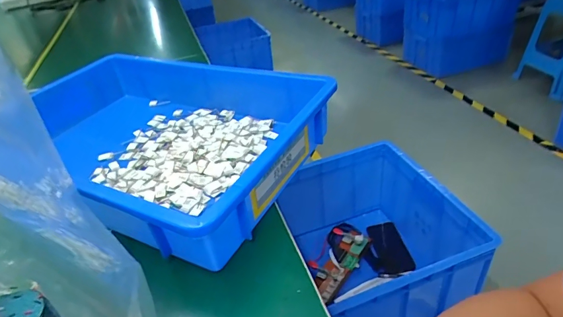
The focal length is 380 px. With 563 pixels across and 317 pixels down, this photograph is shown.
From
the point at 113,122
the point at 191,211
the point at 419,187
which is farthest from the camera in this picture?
the point at 419,187

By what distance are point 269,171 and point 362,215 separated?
756 millimetres

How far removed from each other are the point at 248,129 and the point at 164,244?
21.8cm

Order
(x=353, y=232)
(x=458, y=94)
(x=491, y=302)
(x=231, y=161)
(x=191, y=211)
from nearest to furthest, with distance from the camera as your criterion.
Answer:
(x=491, y=302), (x=191, y=211), (x=231, y=161), (x=353, y=232), (x=458, y=94)

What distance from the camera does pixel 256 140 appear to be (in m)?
0.506

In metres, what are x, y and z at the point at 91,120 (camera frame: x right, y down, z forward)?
(-0.307, -0.061, 0.613)

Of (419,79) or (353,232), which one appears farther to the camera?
(419,79)

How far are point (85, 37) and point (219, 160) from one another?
5.061ft

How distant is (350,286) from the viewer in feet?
2.977

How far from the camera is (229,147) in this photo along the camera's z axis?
48.7 cm

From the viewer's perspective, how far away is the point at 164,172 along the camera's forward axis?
462 millimetres

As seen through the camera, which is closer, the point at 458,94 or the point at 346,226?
the point at 346,226

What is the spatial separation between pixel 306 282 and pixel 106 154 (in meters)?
0.346

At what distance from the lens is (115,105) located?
2.139 ft

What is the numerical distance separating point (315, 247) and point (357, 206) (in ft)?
0.562

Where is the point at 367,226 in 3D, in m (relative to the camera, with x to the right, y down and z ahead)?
(0.242, 0.193, 1.072)

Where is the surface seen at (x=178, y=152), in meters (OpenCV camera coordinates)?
(-0.133, -0.007, 0.486)

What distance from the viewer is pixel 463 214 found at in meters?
0.785

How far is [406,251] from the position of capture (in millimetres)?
1005

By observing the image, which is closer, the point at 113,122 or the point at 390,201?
the point at 113,122

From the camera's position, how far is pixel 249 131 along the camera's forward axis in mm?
517

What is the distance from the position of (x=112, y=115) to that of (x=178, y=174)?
246 mm

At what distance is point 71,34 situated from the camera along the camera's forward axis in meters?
1.591
